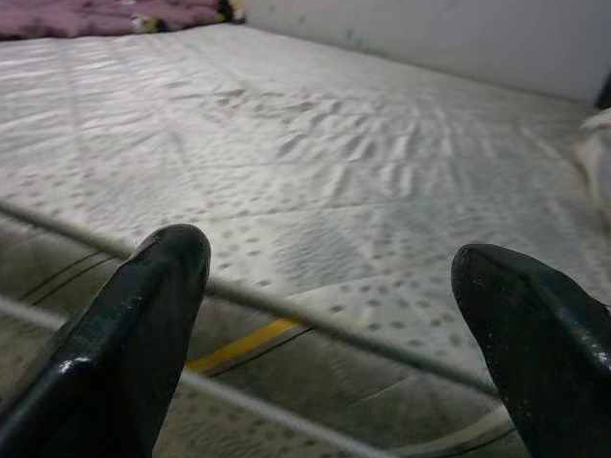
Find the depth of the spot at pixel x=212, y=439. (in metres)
That's 0.293 metres.

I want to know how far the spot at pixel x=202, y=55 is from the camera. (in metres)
It's roughly 0.866 metres from the lens.

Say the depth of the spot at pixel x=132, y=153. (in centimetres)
The camera is 40.0 centimetres from the spot at pixel x=132, y=153.

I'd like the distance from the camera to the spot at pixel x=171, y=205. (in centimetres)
Somewhere near 33.0 centimetres.

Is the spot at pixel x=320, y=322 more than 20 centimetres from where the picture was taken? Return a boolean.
True

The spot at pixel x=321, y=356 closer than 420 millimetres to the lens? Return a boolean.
True

